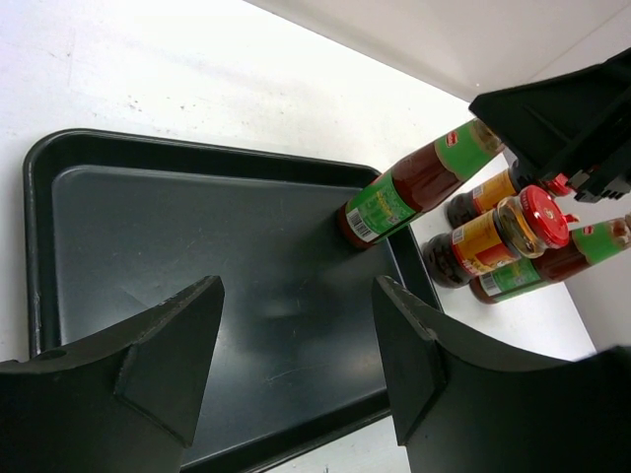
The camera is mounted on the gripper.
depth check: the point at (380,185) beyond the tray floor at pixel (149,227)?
Yes.
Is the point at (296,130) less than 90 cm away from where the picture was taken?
Yes.
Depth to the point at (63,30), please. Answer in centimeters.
Roughly 31.1 cm.
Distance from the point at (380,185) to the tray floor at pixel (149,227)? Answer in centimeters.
Roughly 19.6 cm.
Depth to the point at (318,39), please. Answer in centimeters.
Roughly 53.3 cm.
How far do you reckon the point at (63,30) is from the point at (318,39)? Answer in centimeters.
Roughly 32.8 cm.
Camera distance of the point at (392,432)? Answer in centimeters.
Roughly 32.5 cm.
